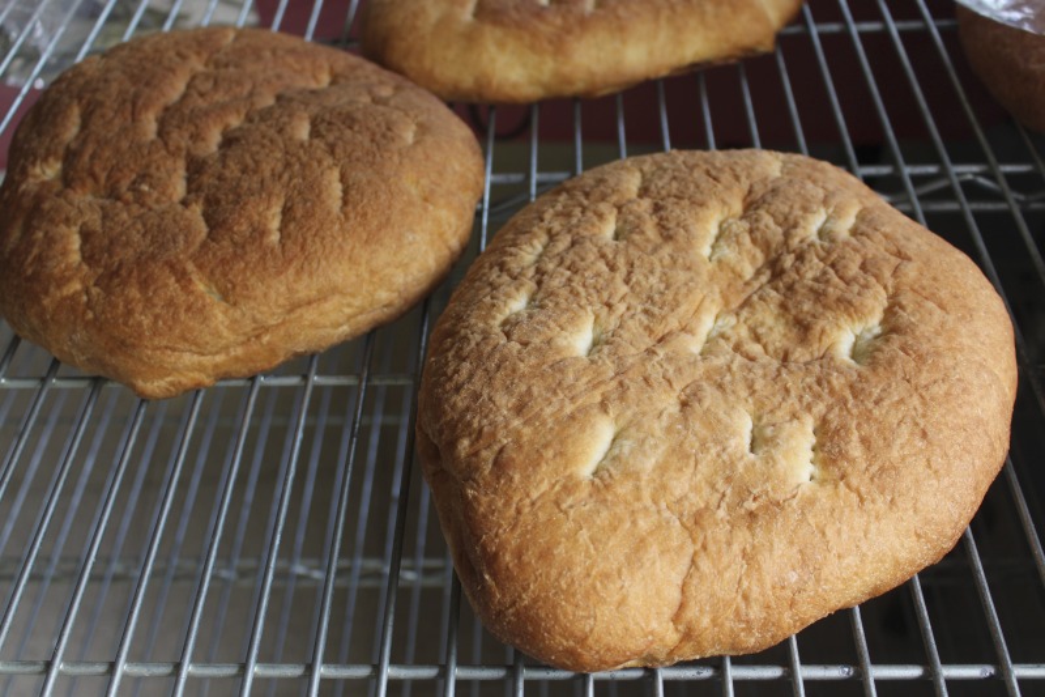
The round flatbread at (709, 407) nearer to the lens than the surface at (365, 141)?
yes
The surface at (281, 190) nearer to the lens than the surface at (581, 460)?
no
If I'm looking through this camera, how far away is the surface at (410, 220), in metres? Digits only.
0.616
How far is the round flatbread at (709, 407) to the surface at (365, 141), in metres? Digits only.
0.226
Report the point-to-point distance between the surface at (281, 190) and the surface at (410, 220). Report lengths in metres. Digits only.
0.060
